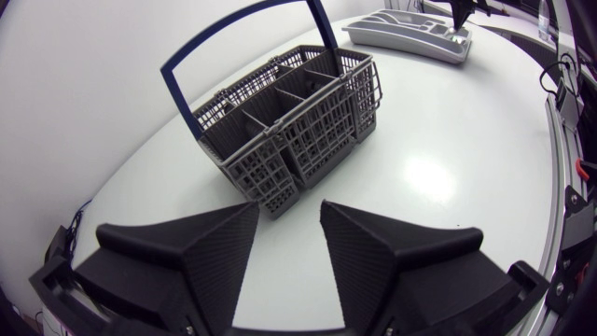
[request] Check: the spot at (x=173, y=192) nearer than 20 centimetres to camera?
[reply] no
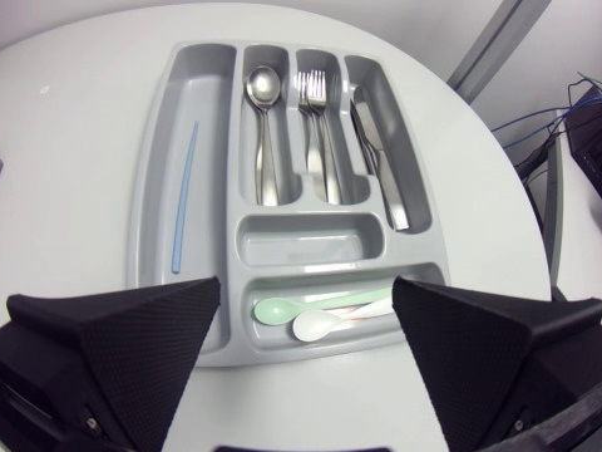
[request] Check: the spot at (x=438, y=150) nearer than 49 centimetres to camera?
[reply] yes
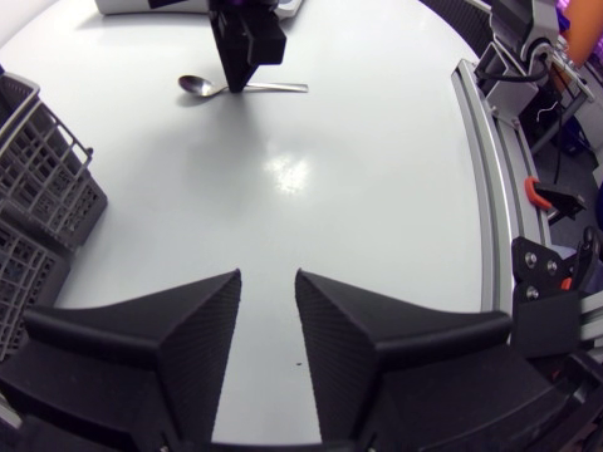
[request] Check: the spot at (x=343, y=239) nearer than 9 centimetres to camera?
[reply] no
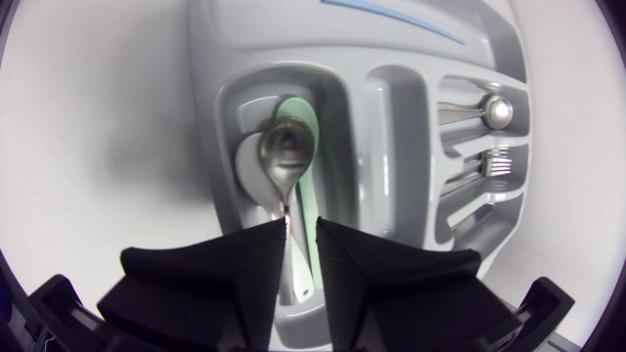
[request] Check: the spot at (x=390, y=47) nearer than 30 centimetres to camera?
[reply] yes
